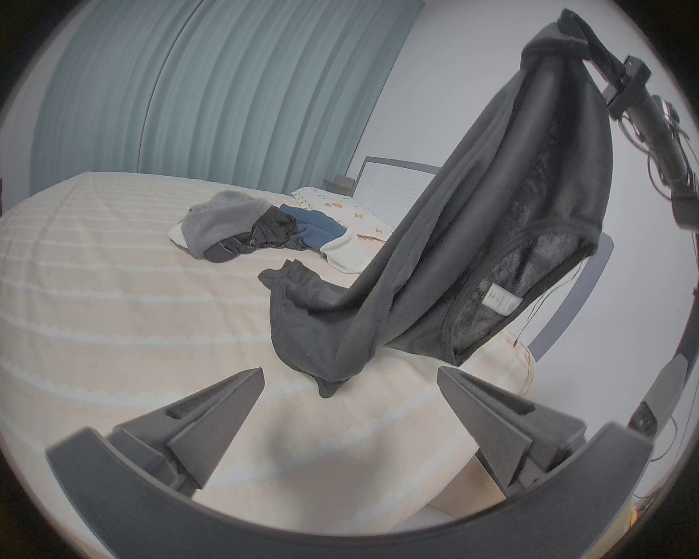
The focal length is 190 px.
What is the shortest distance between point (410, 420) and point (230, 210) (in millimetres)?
468

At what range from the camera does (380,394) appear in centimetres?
22.0

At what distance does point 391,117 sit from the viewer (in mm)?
1089

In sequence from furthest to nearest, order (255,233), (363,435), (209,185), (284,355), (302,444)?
(209,185) → (255,233) → (284,355) → (363,435) → (302,444)

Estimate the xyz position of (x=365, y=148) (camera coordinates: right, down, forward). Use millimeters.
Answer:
(141, -1068, 1347)

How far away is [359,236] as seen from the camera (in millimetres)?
876

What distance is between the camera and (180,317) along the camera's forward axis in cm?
19.8

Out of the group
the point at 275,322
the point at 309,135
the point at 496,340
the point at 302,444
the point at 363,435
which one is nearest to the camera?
the point at 302,444

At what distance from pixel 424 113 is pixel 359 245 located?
3.457ft

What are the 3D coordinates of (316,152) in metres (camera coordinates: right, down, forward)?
(-0.267, -1.076, 1.408)

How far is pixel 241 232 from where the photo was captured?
1.247 feet

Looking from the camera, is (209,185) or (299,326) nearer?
(299,326)

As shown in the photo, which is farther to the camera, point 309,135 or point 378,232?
point 309,135

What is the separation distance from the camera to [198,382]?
14.9cm

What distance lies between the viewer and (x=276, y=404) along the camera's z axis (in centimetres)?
16.7

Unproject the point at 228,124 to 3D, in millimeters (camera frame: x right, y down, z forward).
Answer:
(-859, -1105, 962)

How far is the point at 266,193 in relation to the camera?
105.5 cm

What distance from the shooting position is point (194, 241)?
0.948 ft

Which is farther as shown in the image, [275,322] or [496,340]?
[496,340]

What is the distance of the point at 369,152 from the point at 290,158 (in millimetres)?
624

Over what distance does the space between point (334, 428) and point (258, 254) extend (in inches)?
15.01

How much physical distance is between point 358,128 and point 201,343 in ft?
6.039

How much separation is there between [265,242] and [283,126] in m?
1.301
